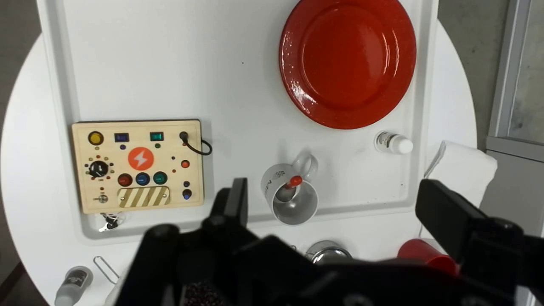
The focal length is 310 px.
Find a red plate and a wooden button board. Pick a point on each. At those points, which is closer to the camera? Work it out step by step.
Red plate: at (346, 55), depth ≈ 56.0 cm
Wooden button board: at (138, 165), depth ≈ 50.6 cm
Compare the depths: 50.6 < 56.0
Closer to the camera: wooden button board
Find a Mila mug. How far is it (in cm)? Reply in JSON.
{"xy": [273, 182], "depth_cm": 52.2}
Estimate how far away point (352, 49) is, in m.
0.560
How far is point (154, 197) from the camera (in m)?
0.516
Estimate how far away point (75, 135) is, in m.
0.483
